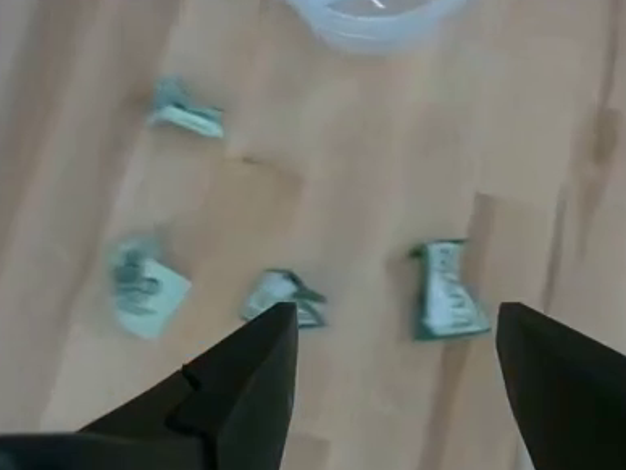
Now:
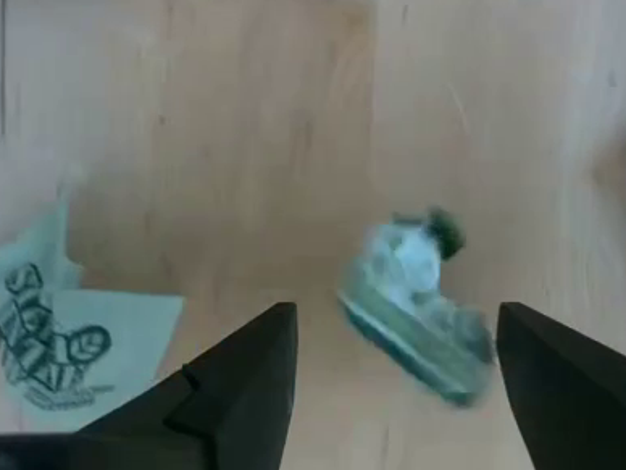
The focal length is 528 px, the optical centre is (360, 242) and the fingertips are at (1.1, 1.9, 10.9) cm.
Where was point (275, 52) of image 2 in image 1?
[259, 190]
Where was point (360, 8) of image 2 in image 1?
[300, 180]
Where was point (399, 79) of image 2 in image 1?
[310, 213]
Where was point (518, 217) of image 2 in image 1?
[351, 281]
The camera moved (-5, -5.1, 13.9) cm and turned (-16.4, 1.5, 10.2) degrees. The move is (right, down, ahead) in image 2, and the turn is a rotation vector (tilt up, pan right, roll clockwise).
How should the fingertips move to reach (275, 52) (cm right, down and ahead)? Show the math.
Same point in image 1: (259, 190)
Lens distortion: small
Without the rotation = (259, 190) rotated by (16.4, -1.5, -10.2) degrees = (215, 51)
Shift in x = 215 - 275 = -60 px
Pixels from centre = 215 - 360 = -145 px
Depth = (focal length * move right - pixels from centre * move ahead) / shift = (528 * (-5) - (-145) * 13.9) / (-60) = (-2640 - (-2015.5)) / (-60) = -624.5 / (-60) = 10.4 cm
Right of the camera = (x - centre x) * depth / focal length = (275 - 360) * 10.4 / 528 = -1.7 cm
Down from the camera = (y - centre y) * depth / focal length = (52 - 242) * 10.4 / 528 = -3.7 cm
From the fingertips = (right, down, depth) - fingertips = (-1.7, -3.7, 10.4) - (1.1, 1.9, 10.9) = (-2.8, -5.6, -0.5) cm
Between the fingers? no
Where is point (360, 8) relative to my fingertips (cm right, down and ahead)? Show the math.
Same point in image 1: (300, 180)
Lens distortion: small
Without the rotation = (300, 180) rotated by (16.4, -1.5, -10.2) degrees = (256, 32)
Shift in x = 256 - 360 = -104 px
Pixels from centre = 256 - 360 = -104 px
Depth = (focal length * move right - pixels from centre * move ahead) / shift = (528 * (-5) - (-104) * 13.9) / (-104) = (-2640 - (-1445.6)) / (-104) = -1194.4 / (-104) = 11.5 cm
Right of the camera = (x - centre x) * depth / focal length = (360 - 360) * 11.5 / 528 = 0.0 cm
Down from the camera = (y - centre y) * depth / focal length = (8 - 242) * 11.5 / 528 = -5.1 cm
From the fingertips = (right, down, depth) - fingertips = (0.0, -5.1, 11.5) - (1.1, 1.9, 10.9) = (-1.1, -7.0, 0.6) cm
Between the fingers? no
